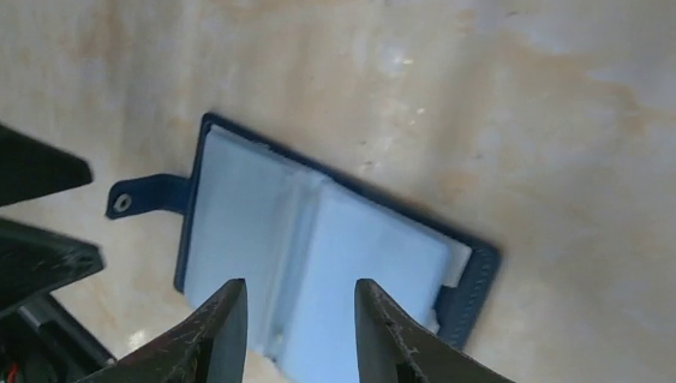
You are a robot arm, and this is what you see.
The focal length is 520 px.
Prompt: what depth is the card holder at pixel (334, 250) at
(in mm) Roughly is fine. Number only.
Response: 218

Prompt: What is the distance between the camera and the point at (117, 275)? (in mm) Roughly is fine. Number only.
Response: 331

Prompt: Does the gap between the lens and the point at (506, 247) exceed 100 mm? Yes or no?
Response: Yes.

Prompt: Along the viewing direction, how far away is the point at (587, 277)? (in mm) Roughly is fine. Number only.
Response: 170

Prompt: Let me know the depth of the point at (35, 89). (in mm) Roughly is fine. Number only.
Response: 358

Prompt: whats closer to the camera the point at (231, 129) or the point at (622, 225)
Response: point at (622, 225)

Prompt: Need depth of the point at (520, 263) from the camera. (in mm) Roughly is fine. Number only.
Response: 182

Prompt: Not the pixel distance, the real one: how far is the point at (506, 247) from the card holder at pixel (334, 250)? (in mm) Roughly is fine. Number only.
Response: 70

